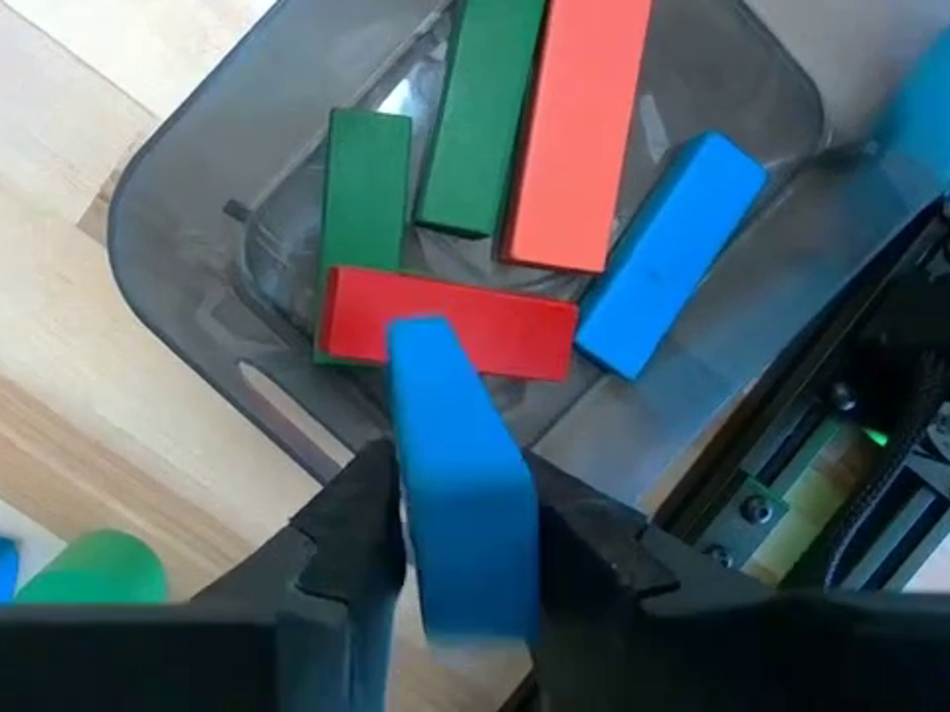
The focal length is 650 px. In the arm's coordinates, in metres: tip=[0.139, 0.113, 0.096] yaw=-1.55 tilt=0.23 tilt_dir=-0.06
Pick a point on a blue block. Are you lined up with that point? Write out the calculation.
Blue block: pixel (458, 465)
Where the gripper would land: (450, 469)
Gap right in the picture ≈ -0.003 m
Gap up in the picture ≈ 0.009 m
Picture right, in the arm's axes = (cos(yaw), sin(yaw)) = (cos(-1.55), sin(-1.55)) = (0.021, -1.000)
Picture up, in the arm's axes = (-sin(yaw), cos(yaw)) = (1.000, 0.021)
Move = gap right × picture right + gap up × picture up = -0.003 × (0.021, -1.000) + 0.009 × (1.000, 0.021) = (0.009, 0.003) m
Target = tip + move = (0.139, 0.113) + (0.009, 0.003) = (0.148, 0.116) m
Distance to move = √(0.009² + 0.003²) = 0.009 m
Lined up (within 0.02 m)? 0.009 < 0.02, so yes
